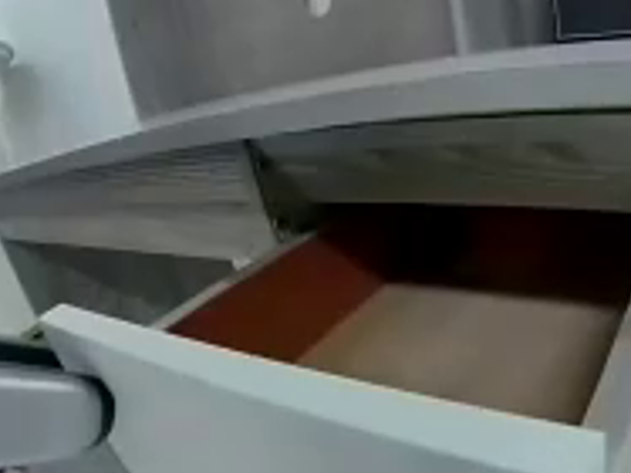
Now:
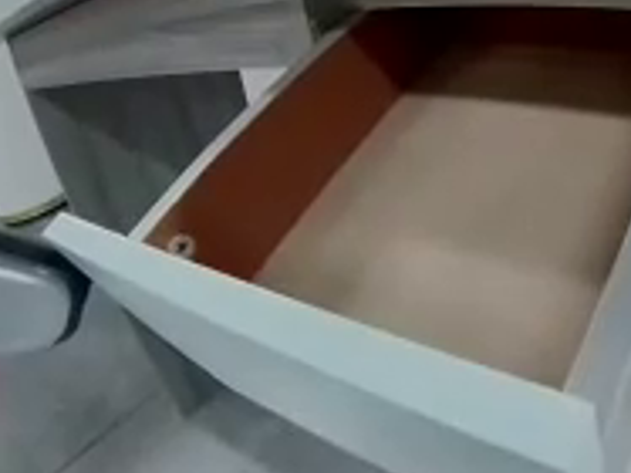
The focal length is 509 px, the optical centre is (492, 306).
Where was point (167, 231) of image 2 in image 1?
moved
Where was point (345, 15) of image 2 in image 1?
[304, 212]
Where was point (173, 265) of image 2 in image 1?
moved
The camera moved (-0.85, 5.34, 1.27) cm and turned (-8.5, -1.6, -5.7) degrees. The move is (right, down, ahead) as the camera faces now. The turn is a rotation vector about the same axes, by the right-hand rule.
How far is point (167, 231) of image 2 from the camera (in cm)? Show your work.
In image 1: it moved, so can't triangulate
Depth by eye ~ 18.2 cm
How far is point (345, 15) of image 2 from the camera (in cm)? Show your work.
In image 1: (304, 212)
Lens distortion: too large to triangulate
Depth by eye ~ 24.2 cm
